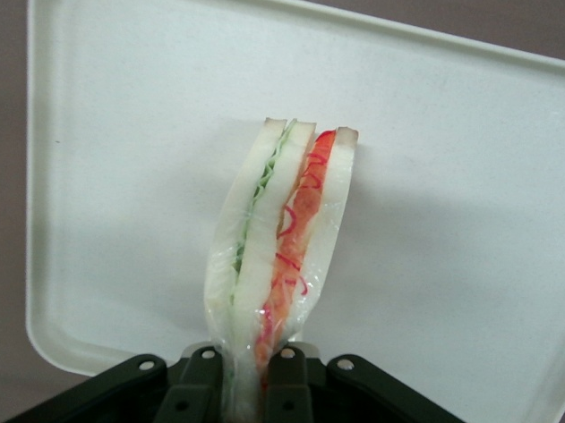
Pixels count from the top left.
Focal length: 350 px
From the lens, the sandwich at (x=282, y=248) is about 13 cm away.
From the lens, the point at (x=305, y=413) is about 8 cm away.
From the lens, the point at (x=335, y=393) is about 10 cm away.
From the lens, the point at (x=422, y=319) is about 23 cm away.
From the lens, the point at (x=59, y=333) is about 25 cm away.
